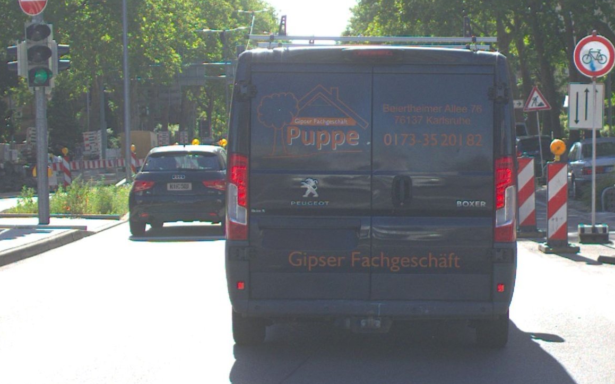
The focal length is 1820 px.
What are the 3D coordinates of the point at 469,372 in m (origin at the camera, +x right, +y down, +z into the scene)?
(1.08, 1.20, 12.09)

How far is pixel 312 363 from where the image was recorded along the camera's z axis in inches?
490

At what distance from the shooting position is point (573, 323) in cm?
1526

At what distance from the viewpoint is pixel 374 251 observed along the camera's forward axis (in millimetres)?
12107

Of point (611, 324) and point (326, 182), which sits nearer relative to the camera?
point (326, 182)

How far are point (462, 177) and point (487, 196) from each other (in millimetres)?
207

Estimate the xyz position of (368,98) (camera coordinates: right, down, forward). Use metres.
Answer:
(0.41, -0.62, 12.10)

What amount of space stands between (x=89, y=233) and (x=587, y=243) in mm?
7496

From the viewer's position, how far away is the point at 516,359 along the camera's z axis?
42.0 ft

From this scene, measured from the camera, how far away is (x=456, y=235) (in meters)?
12.1

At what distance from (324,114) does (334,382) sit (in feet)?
5.89

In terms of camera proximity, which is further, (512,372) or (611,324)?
(611,324)

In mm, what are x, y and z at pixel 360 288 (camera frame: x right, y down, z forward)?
(355, 642, 12157)

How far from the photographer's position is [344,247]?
1218cm

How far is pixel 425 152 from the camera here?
1207cm

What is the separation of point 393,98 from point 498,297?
1492 mm

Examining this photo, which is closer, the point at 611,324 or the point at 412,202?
the point at 412,202

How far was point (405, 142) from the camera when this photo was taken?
1211 cm

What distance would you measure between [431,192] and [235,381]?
1.79m

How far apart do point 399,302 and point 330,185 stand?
2.97ft

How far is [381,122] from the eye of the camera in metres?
12.1
